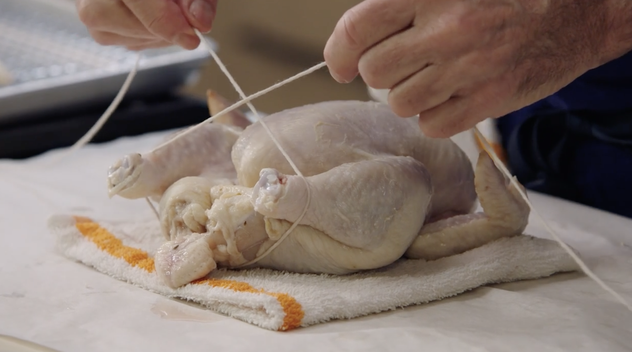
point <321, 192> distance to camera: 65 centimeters
camera range to the folded cloth: 64 centimeters
point <450, 42> camera distance: 60 centimeters
point <195, 234> depth value: 67 centimeters
depth at point <402, 58>: 61 centimeters
